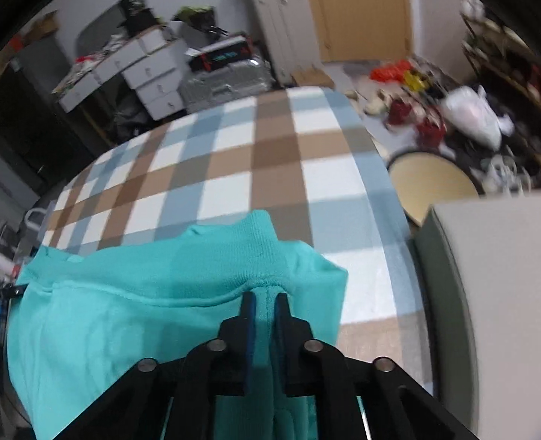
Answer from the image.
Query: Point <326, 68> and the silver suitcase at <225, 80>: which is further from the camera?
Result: point <326, 68>
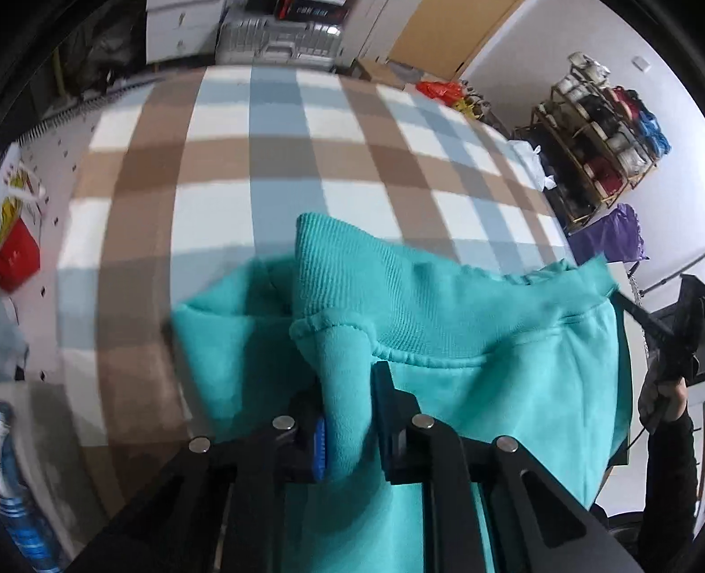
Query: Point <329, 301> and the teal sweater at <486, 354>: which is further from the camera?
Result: the teal sweater at <486, 354>
